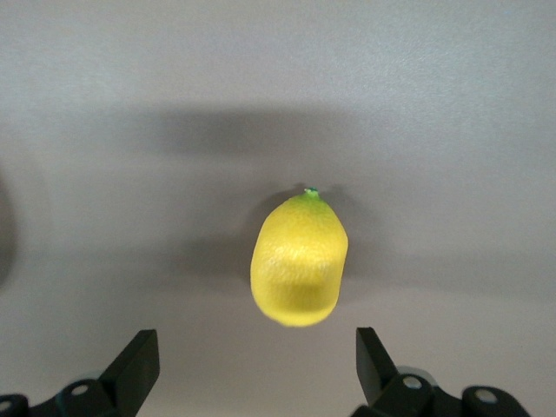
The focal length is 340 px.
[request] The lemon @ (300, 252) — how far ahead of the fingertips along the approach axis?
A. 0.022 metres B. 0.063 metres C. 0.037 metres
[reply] C
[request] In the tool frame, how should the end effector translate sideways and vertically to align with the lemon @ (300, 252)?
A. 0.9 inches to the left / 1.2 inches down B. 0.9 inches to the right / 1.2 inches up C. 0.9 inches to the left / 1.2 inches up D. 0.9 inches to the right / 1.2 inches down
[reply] B
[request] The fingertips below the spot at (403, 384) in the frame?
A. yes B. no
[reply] B
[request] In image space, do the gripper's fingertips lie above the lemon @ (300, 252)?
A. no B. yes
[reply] A
